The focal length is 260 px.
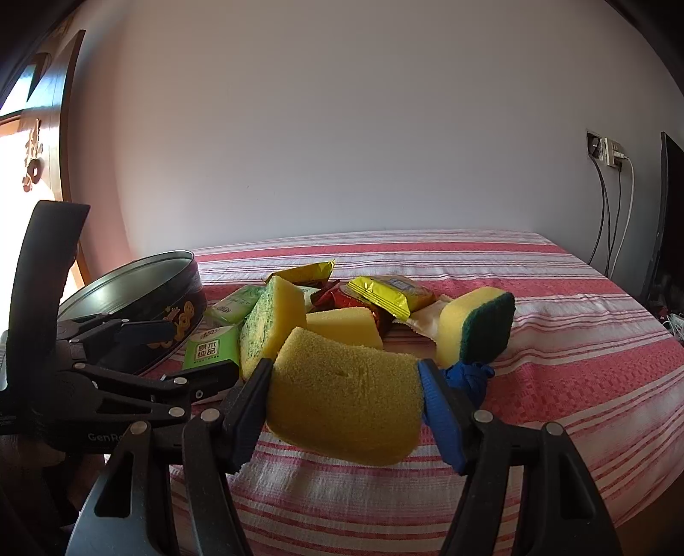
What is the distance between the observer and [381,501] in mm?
98

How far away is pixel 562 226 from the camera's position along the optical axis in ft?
1.602

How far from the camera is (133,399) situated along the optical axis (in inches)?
3.11

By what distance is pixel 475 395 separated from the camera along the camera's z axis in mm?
132

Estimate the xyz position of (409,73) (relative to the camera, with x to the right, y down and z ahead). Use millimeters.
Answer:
(137, -466, 393)

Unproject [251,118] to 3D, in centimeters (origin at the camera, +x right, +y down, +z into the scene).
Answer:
(-21.3, -40.1, 47.2)

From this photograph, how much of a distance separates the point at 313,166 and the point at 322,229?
0.478 feet

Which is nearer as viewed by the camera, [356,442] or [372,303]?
[356,442]

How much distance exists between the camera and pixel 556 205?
1.536ft

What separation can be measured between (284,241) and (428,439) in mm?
505

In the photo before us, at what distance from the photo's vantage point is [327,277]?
0.958 feet

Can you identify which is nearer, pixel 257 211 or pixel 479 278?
pixel 479 278

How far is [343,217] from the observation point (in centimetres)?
56.4

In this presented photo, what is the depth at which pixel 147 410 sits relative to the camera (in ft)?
0.258

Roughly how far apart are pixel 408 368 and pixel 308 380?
0.043 meters

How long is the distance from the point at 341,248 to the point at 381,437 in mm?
405

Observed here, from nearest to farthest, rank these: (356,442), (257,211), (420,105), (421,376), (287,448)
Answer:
(356,442) → (421,376) → (287,448) → (420,105) → (257,211)

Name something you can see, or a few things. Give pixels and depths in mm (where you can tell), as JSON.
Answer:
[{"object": "red packet", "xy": [342, 300], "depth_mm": 227}, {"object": "striped tablecloth", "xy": [577, 342]}, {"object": "plain yellow sponge", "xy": [346, 398], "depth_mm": 95}, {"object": "green-backed sponge", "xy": [475, 325], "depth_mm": 152}]
